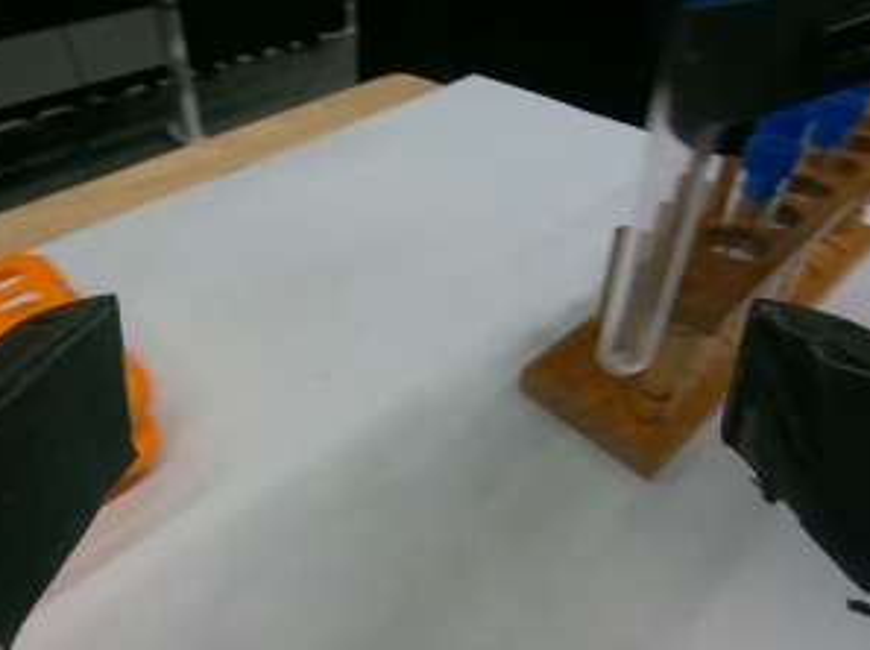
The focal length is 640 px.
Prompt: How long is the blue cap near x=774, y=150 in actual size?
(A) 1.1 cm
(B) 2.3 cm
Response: (B)

